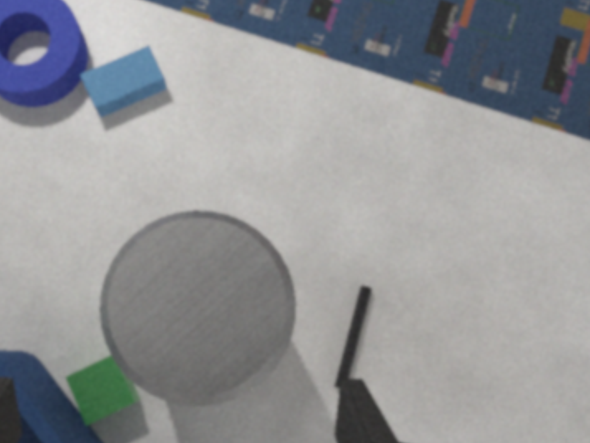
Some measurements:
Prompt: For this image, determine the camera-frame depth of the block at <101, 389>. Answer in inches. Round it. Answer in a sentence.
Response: In camera coordinates, the block at <101, 389> has a depth of 11in.

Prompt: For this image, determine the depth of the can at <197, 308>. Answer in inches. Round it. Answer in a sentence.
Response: In camera coordinates, the can at <197, 308> has a depth of 8in.

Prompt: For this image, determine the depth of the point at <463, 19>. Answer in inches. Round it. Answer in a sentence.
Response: In camera coordinates, the point at <463, 19> has a depth of 51in.

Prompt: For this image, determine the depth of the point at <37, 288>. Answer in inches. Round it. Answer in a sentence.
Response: In camera coordinates, the point at <37, 288> has a depth of 12in.

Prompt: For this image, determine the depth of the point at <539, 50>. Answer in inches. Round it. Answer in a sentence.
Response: In camera coordinates, the point at <539, 50> has a depth of 51in.

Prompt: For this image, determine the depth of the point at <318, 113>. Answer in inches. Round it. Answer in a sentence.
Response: In camera coordinates, the point at <318, 113> has a depth of 13in.

